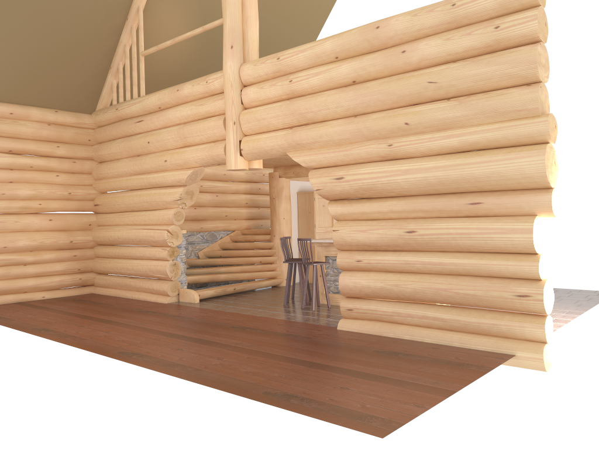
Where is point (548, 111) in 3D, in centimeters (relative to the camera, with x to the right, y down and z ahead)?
(300, -137, 624)

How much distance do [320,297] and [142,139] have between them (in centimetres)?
516

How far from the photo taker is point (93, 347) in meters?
7.01

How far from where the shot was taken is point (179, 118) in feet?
34.6

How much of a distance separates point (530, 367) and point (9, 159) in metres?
10.9

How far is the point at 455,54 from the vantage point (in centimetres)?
671

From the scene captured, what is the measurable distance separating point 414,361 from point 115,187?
877cm

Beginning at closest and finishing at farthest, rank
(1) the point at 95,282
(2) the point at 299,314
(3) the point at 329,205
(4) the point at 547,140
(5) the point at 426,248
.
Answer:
(4) the point at 547,140, (5) the point at 426,248, (3) the point at 329,205, (2) the point at 299,314, (1) the point at 95,282

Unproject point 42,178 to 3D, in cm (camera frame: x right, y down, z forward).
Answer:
(-588, -107, 1189)

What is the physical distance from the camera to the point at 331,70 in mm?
7969

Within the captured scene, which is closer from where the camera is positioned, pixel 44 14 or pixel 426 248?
pixel 426 248

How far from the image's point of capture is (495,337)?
20.9 feet

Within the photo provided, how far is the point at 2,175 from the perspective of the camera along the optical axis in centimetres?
1125

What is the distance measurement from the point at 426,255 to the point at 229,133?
4.29 m

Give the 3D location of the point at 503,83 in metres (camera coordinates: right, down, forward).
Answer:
(2.47, -1.71, 6.30)

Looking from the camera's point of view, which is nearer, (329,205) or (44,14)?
(329,205)

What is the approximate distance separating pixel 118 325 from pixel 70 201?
202 inches

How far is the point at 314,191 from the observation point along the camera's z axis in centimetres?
1449

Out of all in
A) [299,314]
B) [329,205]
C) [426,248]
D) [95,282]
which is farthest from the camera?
[95,282]

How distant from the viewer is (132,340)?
291 inches

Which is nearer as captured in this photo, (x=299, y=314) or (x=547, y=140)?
(x=547, y=140)

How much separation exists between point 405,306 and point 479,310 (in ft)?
3.37

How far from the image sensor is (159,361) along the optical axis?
6231mm
